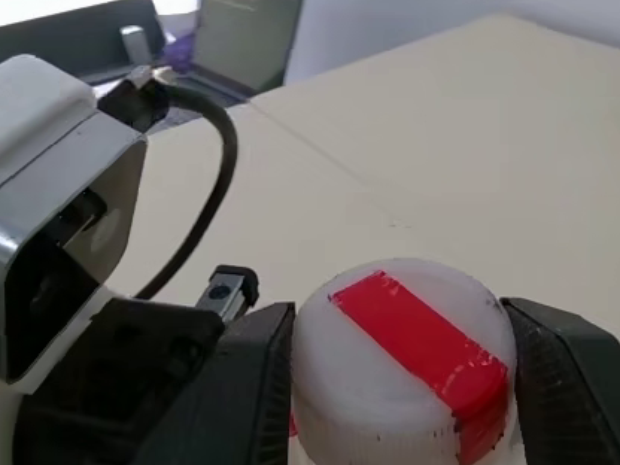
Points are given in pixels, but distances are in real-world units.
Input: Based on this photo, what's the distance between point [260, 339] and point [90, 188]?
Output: 5.2 cm
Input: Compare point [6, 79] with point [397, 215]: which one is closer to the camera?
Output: point [6, 79]
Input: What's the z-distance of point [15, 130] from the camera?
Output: 10.7 cm
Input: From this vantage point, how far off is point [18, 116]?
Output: 10.9 cm
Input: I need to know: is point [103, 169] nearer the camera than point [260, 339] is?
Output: no
